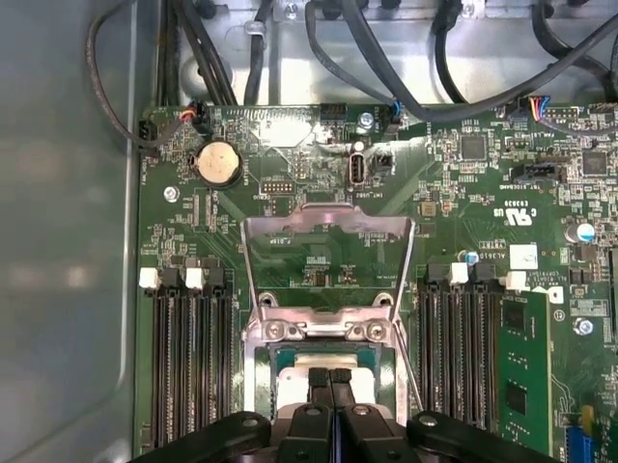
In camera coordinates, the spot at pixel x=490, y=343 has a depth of 17.3 cm.
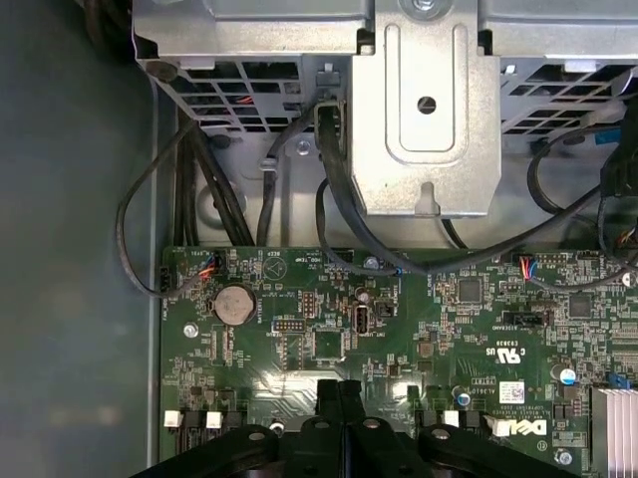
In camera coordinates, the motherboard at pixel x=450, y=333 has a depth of 20.6 cm.
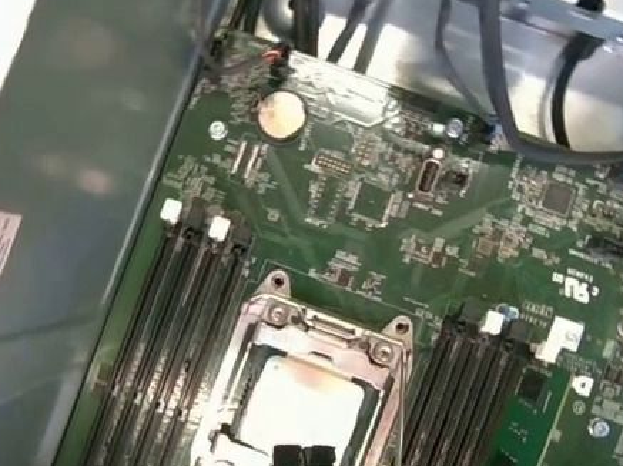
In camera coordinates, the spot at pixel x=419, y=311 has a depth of 24.2 cm.
